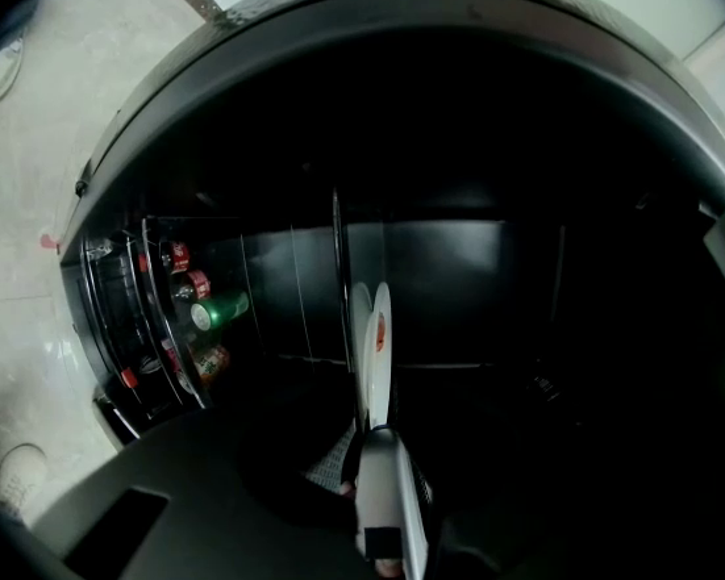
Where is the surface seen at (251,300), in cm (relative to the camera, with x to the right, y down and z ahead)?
(-23.5, 2.4, 39.9)

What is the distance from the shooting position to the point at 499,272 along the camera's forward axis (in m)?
0.277

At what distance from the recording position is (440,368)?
34.1cm

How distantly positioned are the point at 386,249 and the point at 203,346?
16.28 inches

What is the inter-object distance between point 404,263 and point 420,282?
39 millimetres

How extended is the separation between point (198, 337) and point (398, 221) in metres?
0.442

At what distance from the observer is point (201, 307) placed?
32.6 cm

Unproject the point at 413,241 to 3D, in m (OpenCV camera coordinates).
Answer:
(0.077, -0.074, 0.289)

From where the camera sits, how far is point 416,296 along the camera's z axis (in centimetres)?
31.7

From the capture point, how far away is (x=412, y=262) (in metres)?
0.300

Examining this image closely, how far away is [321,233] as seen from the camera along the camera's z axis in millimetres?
319

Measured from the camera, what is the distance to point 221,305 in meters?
0.350

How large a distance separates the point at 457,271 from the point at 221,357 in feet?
1.651

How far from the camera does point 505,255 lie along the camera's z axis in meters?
0.267

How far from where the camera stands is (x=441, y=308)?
1.034 ft

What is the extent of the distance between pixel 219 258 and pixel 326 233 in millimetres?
246

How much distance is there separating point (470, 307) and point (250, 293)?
425 mm

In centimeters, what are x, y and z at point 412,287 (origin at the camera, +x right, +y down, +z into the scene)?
(8.0, -0.4, 31.3)
